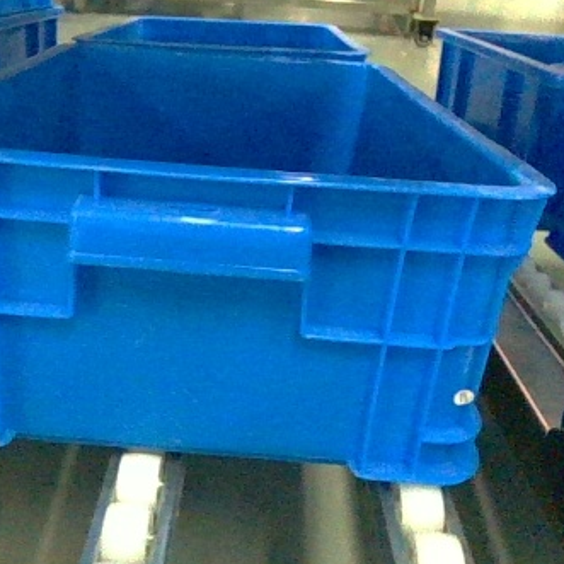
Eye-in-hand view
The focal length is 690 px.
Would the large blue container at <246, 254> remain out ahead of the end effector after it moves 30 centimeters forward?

no

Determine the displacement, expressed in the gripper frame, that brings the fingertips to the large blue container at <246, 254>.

0.6 centimeters right; 8.7 centimeters down; 17.5 centimeters forward

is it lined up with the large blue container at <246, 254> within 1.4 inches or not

no

